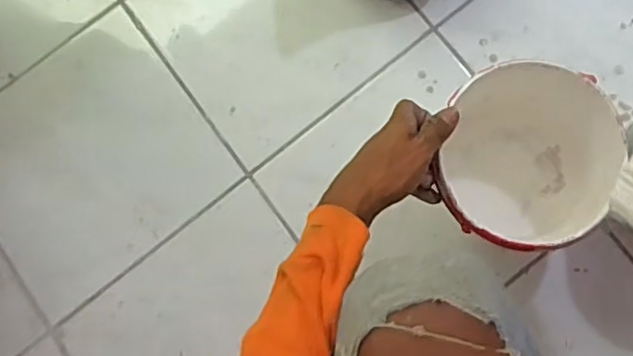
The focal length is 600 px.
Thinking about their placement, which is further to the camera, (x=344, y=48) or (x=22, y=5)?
(x=22, y=5)

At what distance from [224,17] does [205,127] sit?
0.15m

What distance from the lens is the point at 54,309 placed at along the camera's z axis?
2.682ft

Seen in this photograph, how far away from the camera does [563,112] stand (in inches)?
26.82

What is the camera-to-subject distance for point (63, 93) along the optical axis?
2.734 feet

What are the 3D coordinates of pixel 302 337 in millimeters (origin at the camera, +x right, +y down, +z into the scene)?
(-6, 102, 413)

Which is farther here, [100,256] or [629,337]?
[100,256]

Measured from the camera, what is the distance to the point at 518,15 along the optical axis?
72.1cm

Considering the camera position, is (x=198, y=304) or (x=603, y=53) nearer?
(x=603, y=53)

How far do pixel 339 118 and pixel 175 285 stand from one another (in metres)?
0.28

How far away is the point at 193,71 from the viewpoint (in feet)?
2.63

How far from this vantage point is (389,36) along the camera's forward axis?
2.469ft

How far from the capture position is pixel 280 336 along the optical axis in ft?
1.37

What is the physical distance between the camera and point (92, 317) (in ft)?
2.65

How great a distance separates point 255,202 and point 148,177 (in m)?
0.15

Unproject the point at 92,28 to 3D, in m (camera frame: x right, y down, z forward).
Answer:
(-0.295, -0.204, 0.832)

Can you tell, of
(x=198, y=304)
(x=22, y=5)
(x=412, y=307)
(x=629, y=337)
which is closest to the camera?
(x=412, y=307)

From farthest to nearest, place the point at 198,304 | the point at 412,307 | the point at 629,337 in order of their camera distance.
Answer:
the point at 198,304, the point at 629,337, the point at 412,307

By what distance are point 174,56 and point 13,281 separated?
0.35 m

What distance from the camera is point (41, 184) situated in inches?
33.02

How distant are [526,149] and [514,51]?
0.13 metres

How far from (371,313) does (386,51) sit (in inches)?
18.02

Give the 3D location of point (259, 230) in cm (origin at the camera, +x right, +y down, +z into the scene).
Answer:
(-6.5, 6.2, 77.1)
